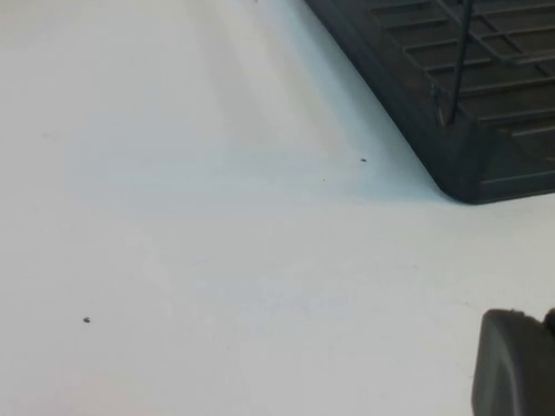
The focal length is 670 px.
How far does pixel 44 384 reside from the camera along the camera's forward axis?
297 millimetres

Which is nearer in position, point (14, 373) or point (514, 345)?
point (514, 345)

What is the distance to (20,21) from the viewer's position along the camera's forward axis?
57.8cm

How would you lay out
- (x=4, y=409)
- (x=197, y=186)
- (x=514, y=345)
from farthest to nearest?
(x=197, y=186), (x=4, y=409), (x=514, y=345)

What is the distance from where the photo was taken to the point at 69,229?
0.37 m

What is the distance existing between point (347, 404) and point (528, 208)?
0.552ft

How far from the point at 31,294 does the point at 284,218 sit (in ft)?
0.45

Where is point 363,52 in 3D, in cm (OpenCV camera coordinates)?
(6.2, -11.3, 48.5)

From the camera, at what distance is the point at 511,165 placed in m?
0.38

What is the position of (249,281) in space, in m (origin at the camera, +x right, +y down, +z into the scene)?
(-0.014, 0.038, 0.342)

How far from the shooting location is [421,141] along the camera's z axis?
1.371ft

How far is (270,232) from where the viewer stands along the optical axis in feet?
1.21

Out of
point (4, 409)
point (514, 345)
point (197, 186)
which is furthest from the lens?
point (197, 186)

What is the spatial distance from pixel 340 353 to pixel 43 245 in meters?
0.17

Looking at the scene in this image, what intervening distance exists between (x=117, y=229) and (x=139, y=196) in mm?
30

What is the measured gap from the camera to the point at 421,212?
1.246 ft

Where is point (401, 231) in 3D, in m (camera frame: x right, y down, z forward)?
(0.068, 0.013, 0.368)

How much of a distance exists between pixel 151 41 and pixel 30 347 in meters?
0.30

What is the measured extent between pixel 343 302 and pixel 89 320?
123 mm

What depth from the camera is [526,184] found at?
15.12 inches

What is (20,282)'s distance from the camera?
0.34 meters

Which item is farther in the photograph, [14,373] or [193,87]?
[193,87]

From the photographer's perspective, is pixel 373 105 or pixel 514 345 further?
pixel 373 105
